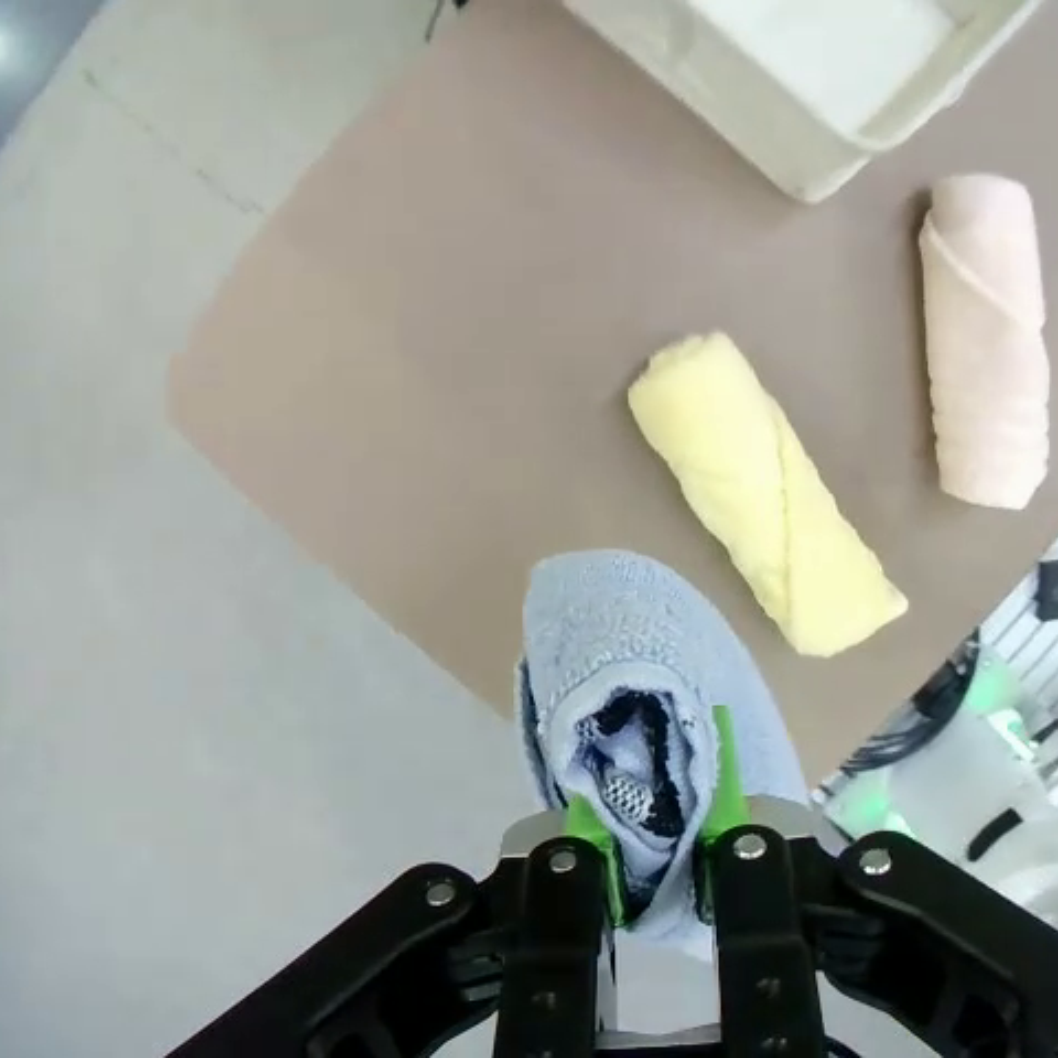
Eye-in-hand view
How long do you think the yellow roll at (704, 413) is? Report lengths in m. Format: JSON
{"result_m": 0.228}
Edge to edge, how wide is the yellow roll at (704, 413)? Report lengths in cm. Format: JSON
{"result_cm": 8.0}
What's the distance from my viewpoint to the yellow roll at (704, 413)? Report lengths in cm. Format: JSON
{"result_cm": 46.3}
